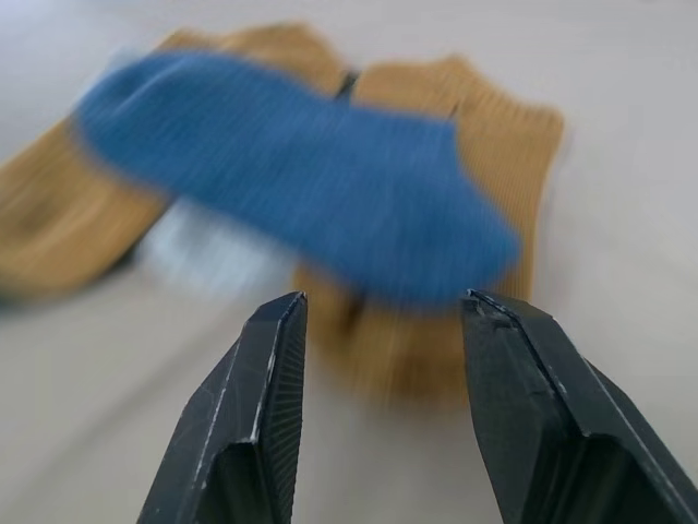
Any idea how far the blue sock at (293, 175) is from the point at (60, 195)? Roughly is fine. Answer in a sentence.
It comes to 9 cm.
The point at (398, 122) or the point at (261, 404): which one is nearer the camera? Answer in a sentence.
The point at (261, 404) is nearer the lens.
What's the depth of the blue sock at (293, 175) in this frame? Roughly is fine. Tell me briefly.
Looks like 14 cm.
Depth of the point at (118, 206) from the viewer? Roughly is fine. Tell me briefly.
Estimated at 16 cm.
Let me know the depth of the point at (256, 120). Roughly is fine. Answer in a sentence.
It's about 16 cm away.
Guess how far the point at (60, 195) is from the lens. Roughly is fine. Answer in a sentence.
The point at (60, 195) sits about 16 cm away.
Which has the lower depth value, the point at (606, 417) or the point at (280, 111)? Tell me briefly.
the point at (606, 417)
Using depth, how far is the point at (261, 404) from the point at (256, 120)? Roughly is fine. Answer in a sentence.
I'd say 12 cm.
